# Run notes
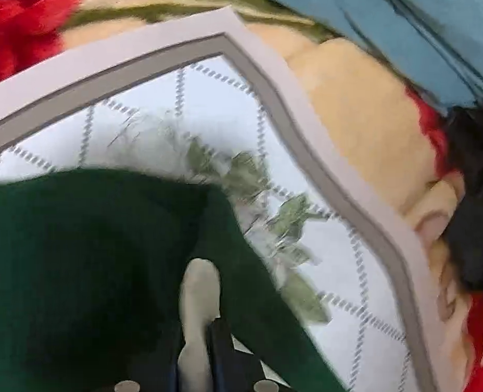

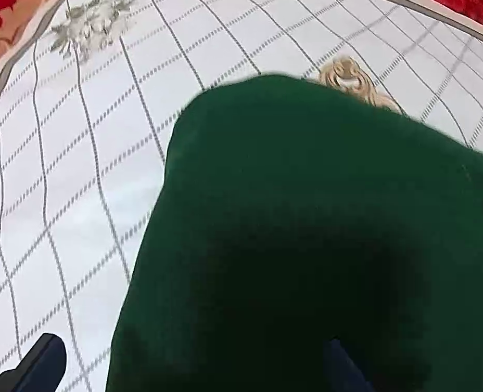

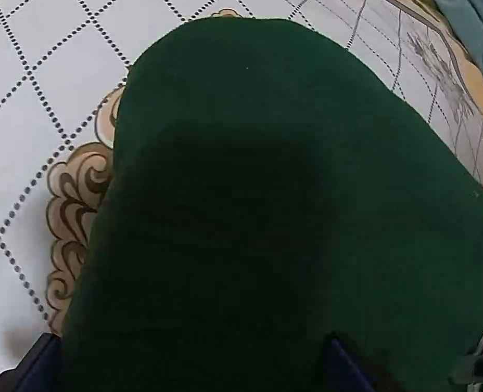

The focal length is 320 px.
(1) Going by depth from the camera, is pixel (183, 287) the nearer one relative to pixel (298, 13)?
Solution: yes
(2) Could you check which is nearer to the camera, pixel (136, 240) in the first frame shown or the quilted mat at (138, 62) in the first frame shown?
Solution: pixel (136, 240) in the first frame shown
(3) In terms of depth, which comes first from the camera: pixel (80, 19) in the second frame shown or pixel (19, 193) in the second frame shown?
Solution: pixel (19, 193) in the second frame shown
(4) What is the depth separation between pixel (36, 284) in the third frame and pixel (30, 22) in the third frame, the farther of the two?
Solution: 3.0 cm
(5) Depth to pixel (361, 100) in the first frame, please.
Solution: 19.7 cm
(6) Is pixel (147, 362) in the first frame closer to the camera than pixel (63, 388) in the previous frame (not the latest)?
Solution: yes
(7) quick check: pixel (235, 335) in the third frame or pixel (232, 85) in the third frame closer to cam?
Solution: pixel (235, 335) in the third frame
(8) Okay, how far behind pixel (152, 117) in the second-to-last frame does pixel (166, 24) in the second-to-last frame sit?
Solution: 5.2 cm
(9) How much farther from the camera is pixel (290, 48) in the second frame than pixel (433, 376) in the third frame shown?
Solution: 16.7 cm
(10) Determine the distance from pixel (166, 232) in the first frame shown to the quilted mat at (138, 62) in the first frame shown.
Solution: 9.2 cm
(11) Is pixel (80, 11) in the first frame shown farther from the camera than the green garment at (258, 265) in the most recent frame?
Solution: yes
